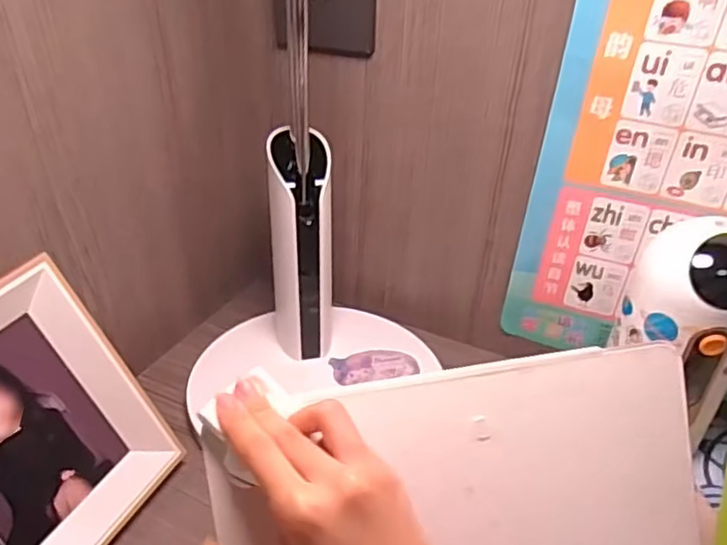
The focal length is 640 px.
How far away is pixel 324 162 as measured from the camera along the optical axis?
1.611 feet

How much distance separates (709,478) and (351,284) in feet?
1.137

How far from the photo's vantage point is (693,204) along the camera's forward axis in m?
0.474

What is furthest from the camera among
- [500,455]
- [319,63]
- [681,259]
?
[319,63]

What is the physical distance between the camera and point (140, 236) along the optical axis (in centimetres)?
53.4

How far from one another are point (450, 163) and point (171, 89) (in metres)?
0.231

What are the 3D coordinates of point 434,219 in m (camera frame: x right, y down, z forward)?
(0.058, -0.042, 0.577)

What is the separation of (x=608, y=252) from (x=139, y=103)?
1.232ft

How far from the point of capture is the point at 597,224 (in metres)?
0.510

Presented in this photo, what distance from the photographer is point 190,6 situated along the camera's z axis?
531 mm

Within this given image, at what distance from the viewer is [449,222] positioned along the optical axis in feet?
1.877

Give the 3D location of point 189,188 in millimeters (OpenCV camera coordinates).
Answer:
(-156, -71, 575)

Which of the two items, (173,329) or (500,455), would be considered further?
(173,329)

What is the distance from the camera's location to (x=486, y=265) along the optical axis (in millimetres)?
571

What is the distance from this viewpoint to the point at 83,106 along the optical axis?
18.00 inches

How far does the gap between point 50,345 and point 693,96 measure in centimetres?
45.0

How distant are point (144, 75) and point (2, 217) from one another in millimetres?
161

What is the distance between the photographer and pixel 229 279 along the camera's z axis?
65.3 cm

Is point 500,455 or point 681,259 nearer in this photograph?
point 500,455

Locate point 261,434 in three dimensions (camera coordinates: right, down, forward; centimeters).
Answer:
(-4.7, 7.4, 28.0)

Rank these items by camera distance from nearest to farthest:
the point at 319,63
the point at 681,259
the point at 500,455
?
the point at 500,455 → the point at 681,259 → the point at 319,63

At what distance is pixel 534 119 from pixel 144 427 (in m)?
0.365
